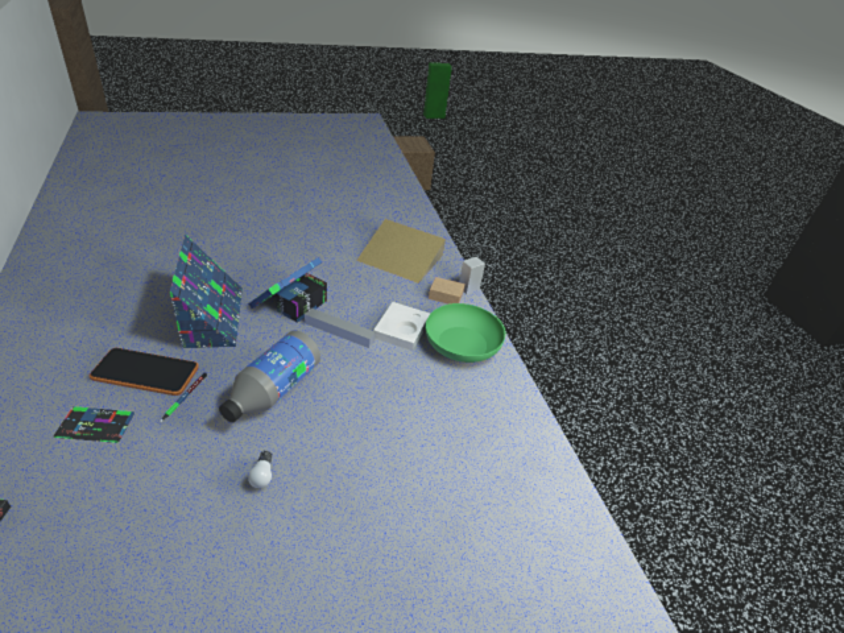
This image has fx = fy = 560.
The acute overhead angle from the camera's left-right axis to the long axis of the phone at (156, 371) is 8°.
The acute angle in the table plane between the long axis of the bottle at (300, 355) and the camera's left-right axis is 60°.
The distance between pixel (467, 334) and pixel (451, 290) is 10.1 cm.
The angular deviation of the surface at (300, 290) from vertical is 89°.
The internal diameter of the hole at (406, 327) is 3.6 cm.
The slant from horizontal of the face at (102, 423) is 0°.
